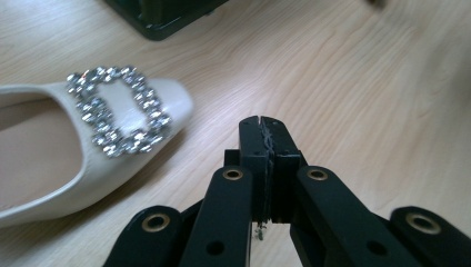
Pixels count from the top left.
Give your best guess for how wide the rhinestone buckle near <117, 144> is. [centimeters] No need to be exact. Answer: roughly 4 centimeters
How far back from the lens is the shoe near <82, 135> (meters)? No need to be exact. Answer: roughly 0.11 meters
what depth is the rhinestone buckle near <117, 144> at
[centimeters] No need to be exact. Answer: roughly 12 centimeters
